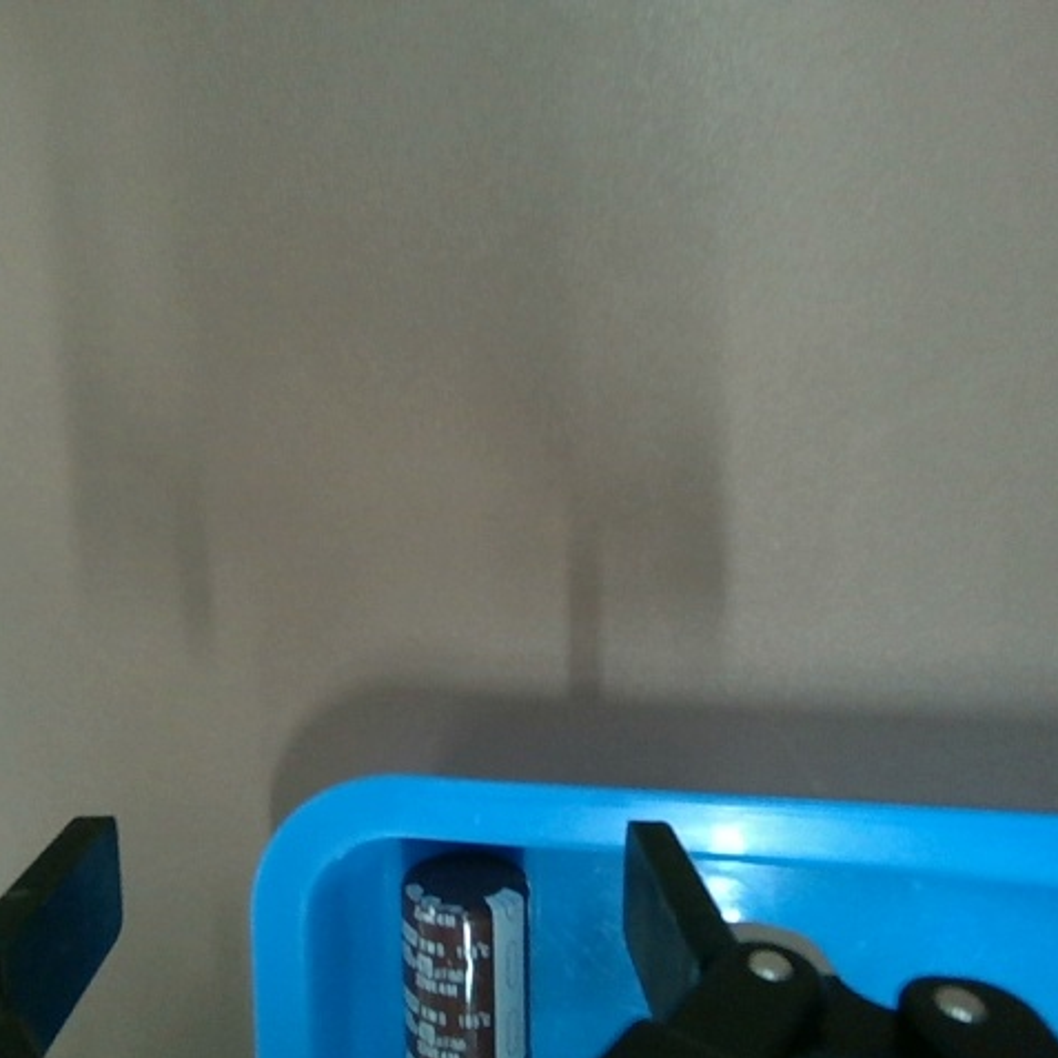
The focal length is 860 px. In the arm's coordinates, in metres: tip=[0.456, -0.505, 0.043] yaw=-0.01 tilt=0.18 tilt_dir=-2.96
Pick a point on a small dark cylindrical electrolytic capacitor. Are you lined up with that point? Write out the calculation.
Small dark cylindrical electrolytic capacitor: at (466, 899)
Spot straight below the gripper: (394, 821)
Gap right in the image ≈ 0.015 m
Gap up in the image ≈ -0.018 m
Image right, in the arm's axes = (cos(yaw), sin(yaw)) = (cos(-0.01), sin(-0.01)) = (1.000, -0.010)
Image up, in the arm's axes = (-sin(yaw), cos(yaw)) = (0.010, 1.000)
Move = gap right × image right + gap up × image up = 0.015 × (1.000, -0.010) + (-0.018) × (0.010, 1.000) = (0.015, -0.018) m
Goal = tip + move = (0.456, -0.505) + (0.015, -0.018) = (0.471, -0.523) m
Distance to move = √(0.015² + (-0.018)²) = 0.023 m
Lined up (within 0.02 m)? 0.023 ≥ 0.02, so no
